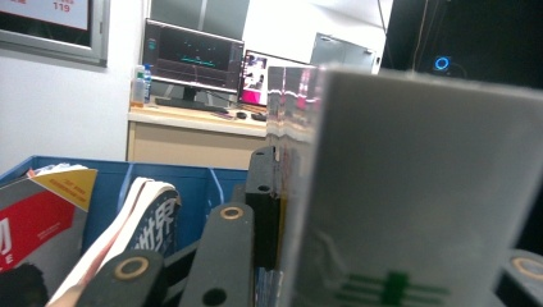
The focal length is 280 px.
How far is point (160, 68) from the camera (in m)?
1.72
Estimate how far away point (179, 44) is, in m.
1.72
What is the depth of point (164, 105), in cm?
158.9
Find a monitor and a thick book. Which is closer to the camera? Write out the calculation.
Monitor: at (192, 58), depth ≈ 176.0 cm
Thick book: at (44, 198), depth ≈ 22.3 cm
Comparison: 22.3 < 176.0
Closer: thick book
